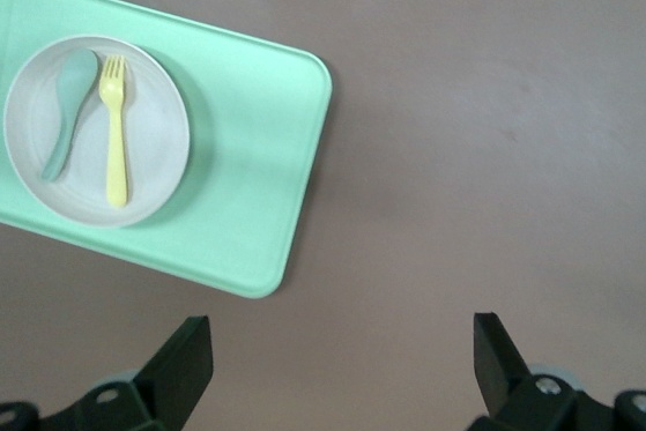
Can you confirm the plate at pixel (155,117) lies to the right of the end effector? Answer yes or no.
no
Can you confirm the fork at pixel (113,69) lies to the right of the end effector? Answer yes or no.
no
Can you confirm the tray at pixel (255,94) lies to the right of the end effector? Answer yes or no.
no
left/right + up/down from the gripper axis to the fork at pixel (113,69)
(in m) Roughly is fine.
The sideways and vertical offset from the gripper's axis to the fork at pixel (113,69) is 0.25 m left and 0.12 m up.
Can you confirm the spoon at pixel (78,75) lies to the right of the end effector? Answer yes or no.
no
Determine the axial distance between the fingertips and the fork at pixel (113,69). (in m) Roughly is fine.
0.31 m in the pointing direction.
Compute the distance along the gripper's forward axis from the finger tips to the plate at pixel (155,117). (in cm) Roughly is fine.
Estimated 32 cm.
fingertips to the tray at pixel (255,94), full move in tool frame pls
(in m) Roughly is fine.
Go 0.11 m left, 0.09 m up and 0.31 m forward.
